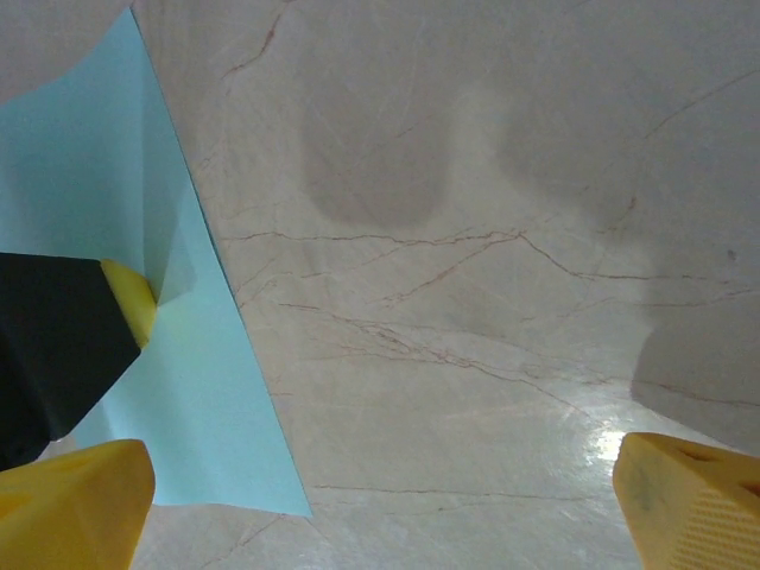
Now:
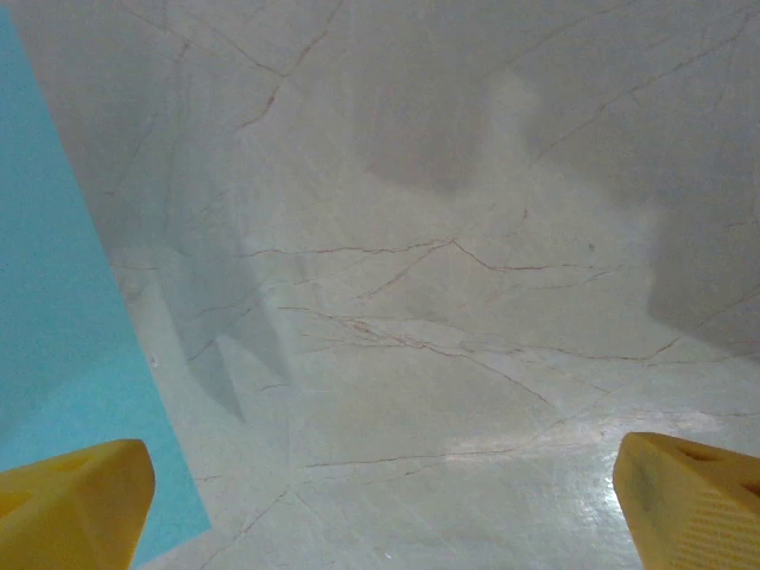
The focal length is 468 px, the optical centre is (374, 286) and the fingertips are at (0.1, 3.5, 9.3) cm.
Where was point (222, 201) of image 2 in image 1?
[208, 168]
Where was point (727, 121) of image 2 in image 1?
out of view
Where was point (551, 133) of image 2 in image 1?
[686, 88]
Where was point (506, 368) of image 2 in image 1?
[582, 402]
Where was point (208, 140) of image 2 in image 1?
[189, 88]
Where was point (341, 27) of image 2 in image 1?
out of view
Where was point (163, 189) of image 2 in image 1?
[136, 150]
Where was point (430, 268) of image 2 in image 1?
[486, 269]
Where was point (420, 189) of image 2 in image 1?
[479, 163]
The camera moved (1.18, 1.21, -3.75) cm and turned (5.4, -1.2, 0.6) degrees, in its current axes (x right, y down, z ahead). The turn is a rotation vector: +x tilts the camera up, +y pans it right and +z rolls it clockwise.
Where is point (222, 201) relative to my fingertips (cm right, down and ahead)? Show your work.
Same point in image 1: (208, 168)
Lens distortion: small
Corrected for the turn = (208, 168) rotated by (-5.4, 1.2, -0.6) degrees = (221, 216)
Parallax in y = 216 − 201 = 15 px
Pixels from centre = 216 − 286 = -70 px
Depth = (focal length × move down − pixels from centre × move ahead) ÷ parallax = (468 × 1.21 − (-70) × (-3.75)) ÷ 15 = (566.28 − 262.5) ÷ 15 = 303.78 ÷ 15 = 20.3 cm
Right of the camera = (x − centre x) × depth ÷ focal length = (222 − 374) × 20.3 ÷ 468 = -6.6 cm
Down from the camera = (y − centre y) × depth ÷ focal length = (201 − 286) × 20.3 ÷ 468 = -3.7 cm
Offset = (right, down, depth) − fingertips = (-6.6, -3.7, 20.3) − (0.1, 3.5, 9.3) = (-6.7, -7.2, 11.0) cm
Between the fingers? no
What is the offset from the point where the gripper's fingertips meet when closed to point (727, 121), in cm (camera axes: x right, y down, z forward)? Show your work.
Same point in image 1: out of view, so can't triangulate
Depth by eye ≈ 10.5 cm
Right of the camera = (x − centre x) × depth ÷ focal length = (727 − 374) × 10.5 ÷ 468 = 7.9 cm
Down from the camera = (y − centre y) × depth ÷ focal length = (121 − 286) × 10.5 ÷ 468 = -3.7 cm
Offset = (right, down, depth) − fingertips = (7.9, -3.7, 10.5) − (0.1, 3.5, 9.3) = (7.8, -7.2, 1.2) cm
Between the fingers? no
